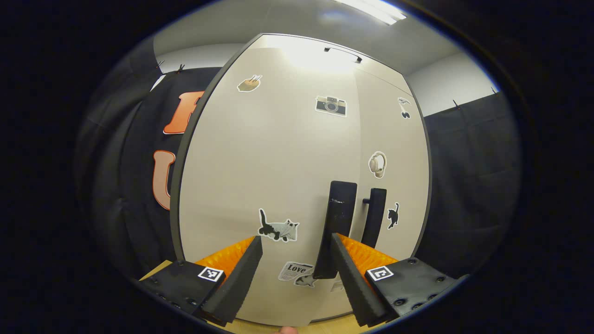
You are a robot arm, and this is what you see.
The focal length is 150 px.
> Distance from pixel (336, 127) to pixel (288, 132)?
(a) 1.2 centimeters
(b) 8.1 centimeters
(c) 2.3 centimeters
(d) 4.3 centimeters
(b)
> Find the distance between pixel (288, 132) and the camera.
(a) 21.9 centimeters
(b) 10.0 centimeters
(a)
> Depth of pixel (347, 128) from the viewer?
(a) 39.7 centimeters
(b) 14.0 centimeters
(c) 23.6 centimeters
(c)
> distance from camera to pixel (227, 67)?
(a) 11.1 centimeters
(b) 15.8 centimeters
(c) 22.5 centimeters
(c)
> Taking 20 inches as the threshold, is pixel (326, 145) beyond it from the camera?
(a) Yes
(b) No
(b)
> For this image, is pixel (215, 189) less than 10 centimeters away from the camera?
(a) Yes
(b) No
(b)
